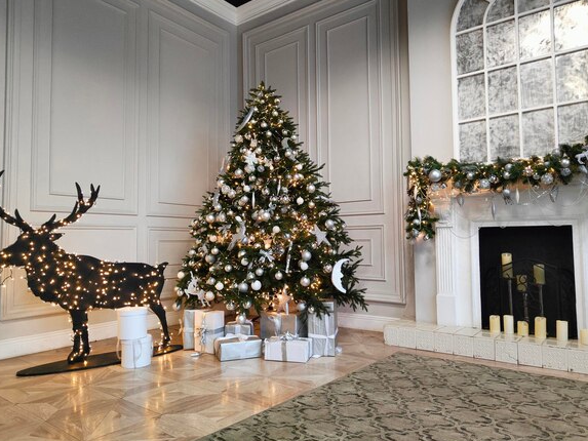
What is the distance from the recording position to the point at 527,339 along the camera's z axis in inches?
125

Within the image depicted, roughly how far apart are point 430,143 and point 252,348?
2.28 meters

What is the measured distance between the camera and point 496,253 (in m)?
3.63

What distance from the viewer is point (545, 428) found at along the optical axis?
6.66 ft

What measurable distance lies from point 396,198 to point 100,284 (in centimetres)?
267

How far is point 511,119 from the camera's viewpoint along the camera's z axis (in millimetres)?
3499

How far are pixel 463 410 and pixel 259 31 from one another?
184 inches

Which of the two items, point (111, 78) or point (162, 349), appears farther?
point (111, 78)

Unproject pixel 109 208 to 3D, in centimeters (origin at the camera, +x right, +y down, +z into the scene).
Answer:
(-170, -11, 410)

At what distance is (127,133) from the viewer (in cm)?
431

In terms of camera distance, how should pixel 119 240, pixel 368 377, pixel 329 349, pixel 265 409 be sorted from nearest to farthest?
pixel 265 409 < pixel 368 377 < pixel 329 349 < pixel 119 240

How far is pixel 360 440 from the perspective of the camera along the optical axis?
1.92m

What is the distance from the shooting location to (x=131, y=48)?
4.39 m

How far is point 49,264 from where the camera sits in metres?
3.07

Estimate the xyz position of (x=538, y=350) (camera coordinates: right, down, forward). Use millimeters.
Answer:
(1661, 883, 3038)

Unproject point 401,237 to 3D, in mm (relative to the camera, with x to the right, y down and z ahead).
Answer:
(1009, 158, 4171)

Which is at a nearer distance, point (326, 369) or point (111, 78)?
point (326, 369)

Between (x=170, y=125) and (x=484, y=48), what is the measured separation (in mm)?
3102

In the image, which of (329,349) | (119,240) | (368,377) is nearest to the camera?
(368,377)

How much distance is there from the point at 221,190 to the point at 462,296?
2.17 metres

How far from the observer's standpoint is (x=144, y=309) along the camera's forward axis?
313cm

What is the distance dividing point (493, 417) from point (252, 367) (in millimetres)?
1553

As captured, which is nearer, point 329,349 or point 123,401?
point 123,401
